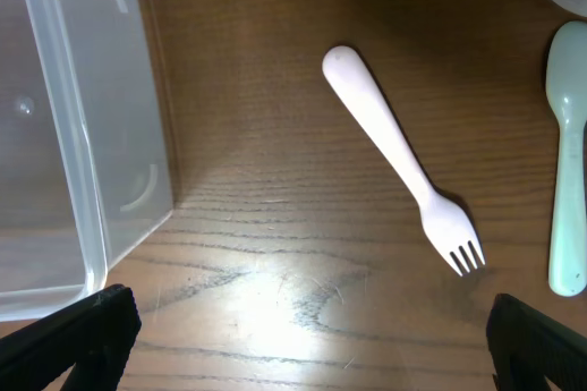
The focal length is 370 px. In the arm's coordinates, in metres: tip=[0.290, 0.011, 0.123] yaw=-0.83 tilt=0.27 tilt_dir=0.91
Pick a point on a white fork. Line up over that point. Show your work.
White fork: at (444, 220)
Going straight down, the gripper lands at: (318, 206)
Offset right in the picture ≈ 0.076 m
Offset up in the picture ≈ -0.006 m
Picture right, in the arm's axes = (cos(yaw), sin(yaw)) = (cos(-0.83), sin(-0.83)) = (0.675, -0.738)
Picture up, in the arm's axes = (-sin(yaw), cos(yaw)) = (0.738, 0.675)
Move = offset right × picture right + offset up × picture up = 0.076 × (0.675, -0.738) + (-0.006) × (0.738, 0.675) = (0.047, -0.060) m
New position = tip + move = (0.290, 0.011) + (0.047, -0.060) = (0.337, -0.049) m
Length of the move = √(0.047² + (-0.060)²) = 0.076 m
Lined up to begin with (within 0.02 m)? 0.076 ≥ 0.02, so no
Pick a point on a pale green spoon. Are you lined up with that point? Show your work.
Pale green spoon: at (578, 61)
Going straight down, the gripper lands at: (318, 206)
Offset right in the picture ≈ 0.140 m
Offset up in the picture ≈ 0.085 m
Picture right, in the arm's axes = (cos(yaw), sin(yaw)) = (cos(-0.83), sin(-0.83)) = (0.675, -0.738)
Picture up, in the arm's axes = (-sin(yaw), cos(yaw)) = (0.738, 0.675)
Move = offset right × picture right + offset up × picture up = 0.140 × (0.675, -0.738) + 0.085 × (0.738, 0.675) = (0.157, -0.046) m
New position = tip + move = (0.290, 0.011) + (0.157, -0.046) = (0.447, -0.035) m
Length of the move = √(0.157² + (-0.046)²) = 0.164 m
Lined up (within 0.02 m)? 0.164 ≥ 0.02, so no
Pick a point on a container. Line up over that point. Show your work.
Container: at (59, 194)
Going straight down, the gripper lands at: (318, 206)
Offset right in the picture ≈ -0.171 m
Offset up in the picture ≈ 0.004 m
Picture right, in the arm's axes = (cos(yaw), sin(yaw)) = (cos(-0.83), sin(-0.83)) = (0.675, -0.738)
Picture up, in the arm's axes = (-sin(yaw), cos(yaw)) = (0.738, 0.675)
Move = offset right × picture right + offset up × picture up = -0.171 × (0.675, -0.738) + 0.004 × (0.738, 0.675) = (-0.112, 0.129) m
New position = tip + move = (0.290, 0.011) + (-0.112, 0.129) = (0.178, 0.140) m
Length of the move = √((-0.112)² + 0.129²) = 0.171 m
Lined up to begin with (within 0.02 m)? 0.171 ≥ 0.02, so no
